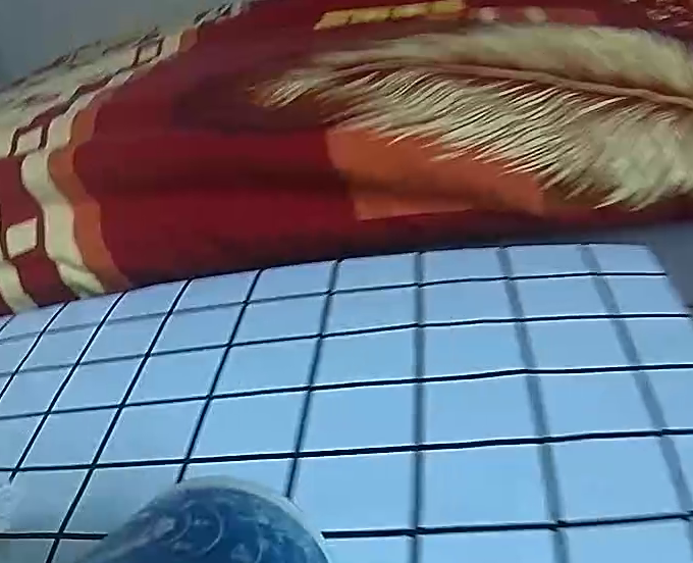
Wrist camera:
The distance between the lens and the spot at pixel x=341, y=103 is 37.0 cm.
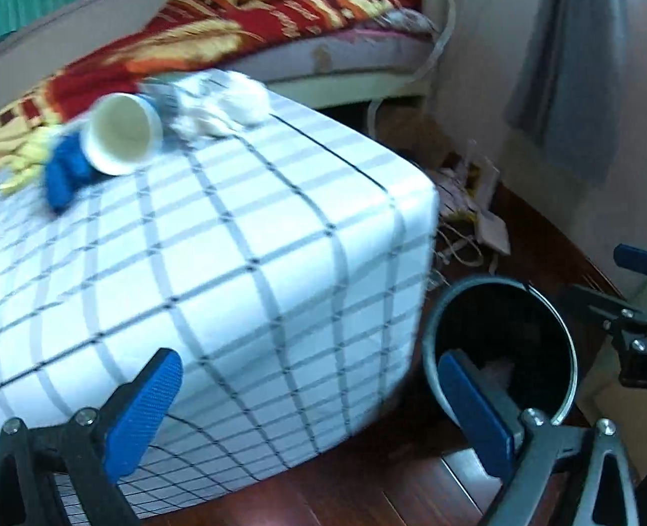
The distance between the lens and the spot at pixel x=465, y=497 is 37.9 cm.
